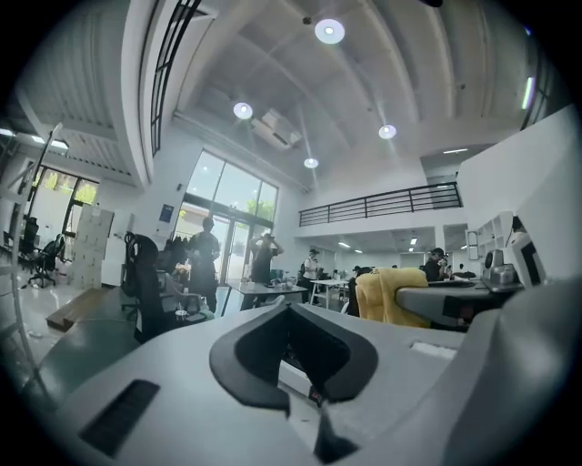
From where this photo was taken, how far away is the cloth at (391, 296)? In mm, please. Depth: 142 millimeters.
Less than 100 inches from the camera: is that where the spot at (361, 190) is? nope
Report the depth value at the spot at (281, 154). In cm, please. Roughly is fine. Around 545 centimeters.
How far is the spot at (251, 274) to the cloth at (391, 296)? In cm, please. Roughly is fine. 239 centimeters
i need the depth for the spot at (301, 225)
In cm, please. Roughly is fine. Roughly 634 centimeters.
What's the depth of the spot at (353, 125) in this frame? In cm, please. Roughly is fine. The camera is 386 centimeters from the spot at (353, 125).
